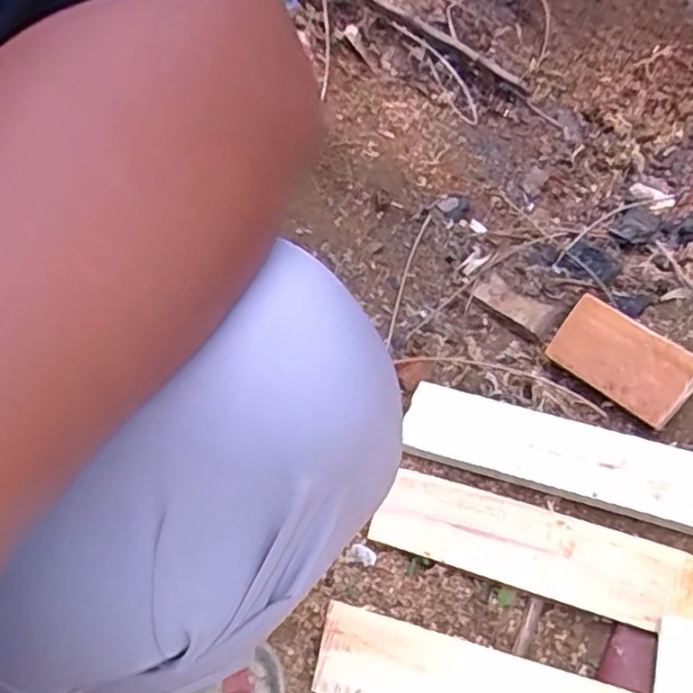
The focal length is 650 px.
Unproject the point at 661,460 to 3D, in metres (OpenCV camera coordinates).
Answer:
(0.343, 0.124, 0.672)

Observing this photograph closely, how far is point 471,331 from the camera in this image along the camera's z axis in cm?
86.8

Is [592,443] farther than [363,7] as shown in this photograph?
No

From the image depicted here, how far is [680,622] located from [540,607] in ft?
0.443

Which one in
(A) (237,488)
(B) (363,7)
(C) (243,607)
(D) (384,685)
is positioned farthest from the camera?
(B) (363,7)

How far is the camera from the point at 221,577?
0.228 meters

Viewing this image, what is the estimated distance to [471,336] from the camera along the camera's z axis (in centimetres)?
86.8

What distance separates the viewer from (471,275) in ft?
2.944

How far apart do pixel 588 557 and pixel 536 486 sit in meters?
0.101

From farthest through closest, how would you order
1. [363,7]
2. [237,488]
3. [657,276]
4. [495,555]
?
[363,7] → [657,276] → [495,555] → [237,488]

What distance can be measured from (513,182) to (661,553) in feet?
1.940

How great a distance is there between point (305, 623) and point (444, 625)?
14.4 centimetres

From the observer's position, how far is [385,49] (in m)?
1.056

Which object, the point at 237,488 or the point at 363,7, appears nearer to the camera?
the point at 237,488

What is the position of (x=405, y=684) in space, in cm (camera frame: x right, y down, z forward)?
(5.6, 32.2, 57.9)

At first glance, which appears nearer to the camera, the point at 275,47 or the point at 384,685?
the point at 275,47

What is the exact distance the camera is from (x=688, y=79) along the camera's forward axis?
42.71 inches

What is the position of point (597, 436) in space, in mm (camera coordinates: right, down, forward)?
(284, 102, 709)

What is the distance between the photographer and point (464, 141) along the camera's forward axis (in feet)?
3.328

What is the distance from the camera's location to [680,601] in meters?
0.581

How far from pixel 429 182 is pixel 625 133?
34.6 centimetres

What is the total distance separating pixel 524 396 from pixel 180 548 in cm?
62.6

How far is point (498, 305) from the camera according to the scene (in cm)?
87.2
